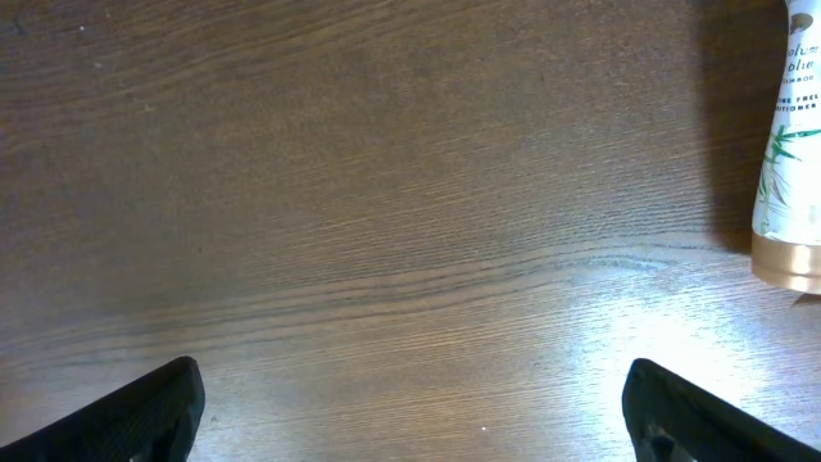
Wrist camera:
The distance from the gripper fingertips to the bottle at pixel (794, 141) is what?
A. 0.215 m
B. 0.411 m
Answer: A. 0.215 m
